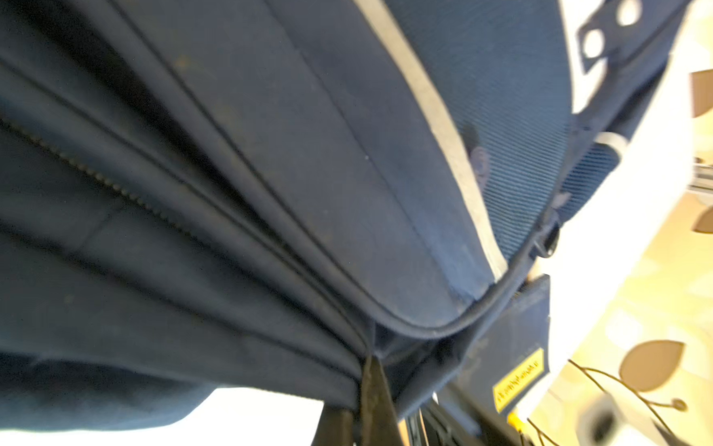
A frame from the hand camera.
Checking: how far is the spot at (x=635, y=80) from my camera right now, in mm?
202
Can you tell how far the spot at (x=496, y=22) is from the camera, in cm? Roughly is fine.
10
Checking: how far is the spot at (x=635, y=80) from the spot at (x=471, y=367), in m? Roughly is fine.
0.27
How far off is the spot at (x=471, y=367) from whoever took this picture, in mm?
272
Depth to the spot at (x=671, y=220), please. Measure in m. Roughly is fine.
0.51
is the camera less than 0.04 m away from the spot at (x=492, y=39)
no
